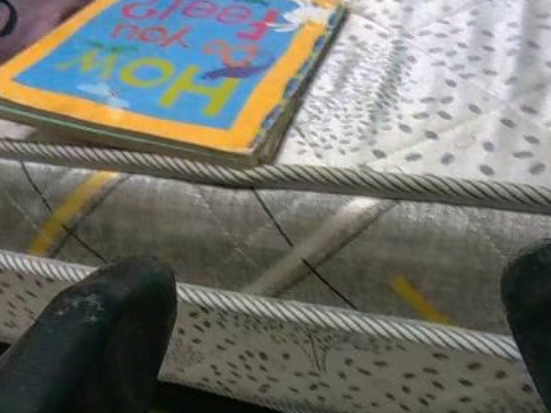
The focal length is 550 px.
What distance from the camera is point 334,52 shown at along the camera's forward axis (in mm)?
355

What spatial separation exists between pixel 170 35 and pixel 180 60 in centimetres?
3.4

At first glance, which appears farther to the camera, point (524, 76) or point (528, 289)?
point (524, 76)

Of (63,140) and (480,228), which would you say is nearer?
(480,228)

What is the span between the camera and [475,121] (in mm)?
278

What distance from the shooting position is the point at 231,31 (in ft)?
1.208

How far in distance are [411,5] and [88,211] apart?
0.832ft

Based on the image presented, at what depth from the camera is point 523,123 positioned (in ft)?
0.889

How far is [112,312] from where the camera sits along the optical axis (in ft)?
0.239

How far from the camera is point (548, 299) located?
8.1 centimetres

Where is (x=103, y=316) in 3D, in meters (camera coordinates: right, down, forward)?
(-0.022, 0.014, 0.071)

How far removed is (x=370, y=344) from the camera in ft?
0.904

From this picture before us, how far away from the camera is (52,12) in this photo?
38.1 cm

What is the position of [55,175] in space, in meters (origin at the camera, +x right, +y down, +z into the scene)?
(-0.124, -0.017, 0.316)

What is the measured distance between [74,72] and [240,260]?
152 mm

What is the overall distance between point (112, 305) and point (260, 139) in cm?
21.6

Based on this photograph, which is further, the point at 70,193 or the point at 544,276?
the point at 70,193

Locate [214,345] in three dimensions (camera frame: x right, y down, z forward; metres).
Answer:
(-0.039, 0.089, 0.342)

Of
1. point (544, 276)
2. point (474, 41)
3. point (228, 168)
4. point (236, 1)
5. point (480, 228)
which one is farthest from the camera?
point (236, 1)

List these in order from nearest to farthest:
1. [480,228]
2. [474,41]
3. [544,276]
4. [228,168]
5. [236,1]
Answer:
1. [544,276]
2. [480,228]
3. [228,168]
4. [474,41]
5. [236,1]

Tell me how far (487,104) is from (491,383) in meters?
0.147

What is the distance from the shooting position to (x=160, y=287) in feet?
0.308

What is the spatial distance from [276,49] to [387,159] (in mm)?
122
